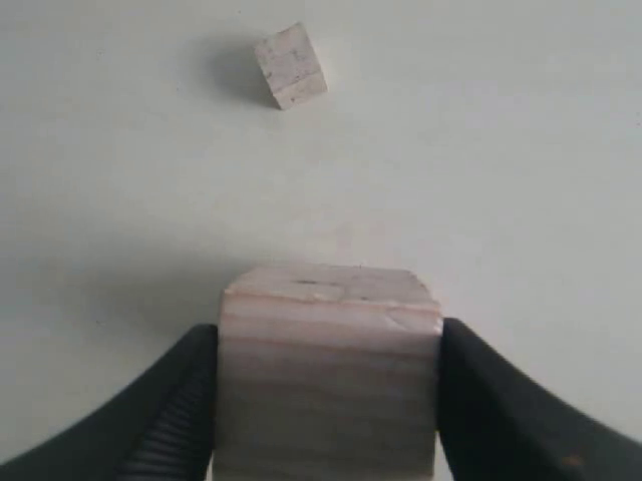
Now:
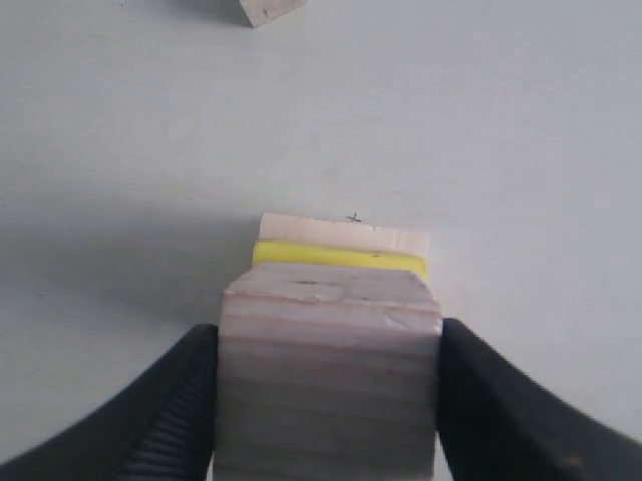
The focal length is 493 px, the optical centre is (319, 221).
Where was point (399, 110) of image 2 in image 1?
[399, 182]
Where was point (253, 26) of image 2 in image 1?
[281, 109]
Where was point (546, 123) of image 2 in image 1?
[522, 197]
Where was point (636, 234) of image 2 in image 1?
[599, 295]
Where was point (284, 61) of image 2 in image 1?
[305, 138]
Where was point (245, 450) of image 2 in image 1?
moved
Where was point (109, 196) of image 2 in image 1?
[156, 245]
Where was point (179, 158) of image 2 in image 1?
[215, 215]
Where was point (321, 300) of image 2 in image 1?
moved
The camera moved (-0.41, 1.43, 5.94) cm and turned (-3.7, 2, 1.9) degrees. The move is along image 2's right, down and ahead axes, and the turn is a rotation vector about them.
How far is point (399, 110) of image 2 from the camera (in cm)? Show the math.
Match in image 1: (399, 182)
Lens distortion: small
With the camera's turn undone = (399, 182) rotated by (3.7, -2, -1.9) degrees = (380, 148)
Parallax in y = 148 - 110 = 38 px
Pixels from centre = 148 - 221 = -73 px
Depth = (focal length * move down - pixels from centre * move ahead) / parallax = (493 * 1.43 - (-73) * 5.94) / 38 = (704.99 - (-433.62)) / 38 = 1138.61 / 38 = 30.0 cm
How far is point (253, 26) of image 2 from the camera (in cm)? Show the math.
Match in image 1: (281, 109)
Lens distortion: small
With the camera's turn undone = (281, 109) rotated by (3.7, -2, -1.9) degrees = (259, 76)
Parallax in y = 76 - 26 = 50 px
Pixels from centre = 76 - 221 = -145 px
Depth = (focal length * move down - pixels from centre * move ahead) / parallax = (493 * 1.43 - (-145) * 5.94) / 50 = (704.99 - (-861.3)) / 50 = 1566.29 / 50 = 31.3 cm
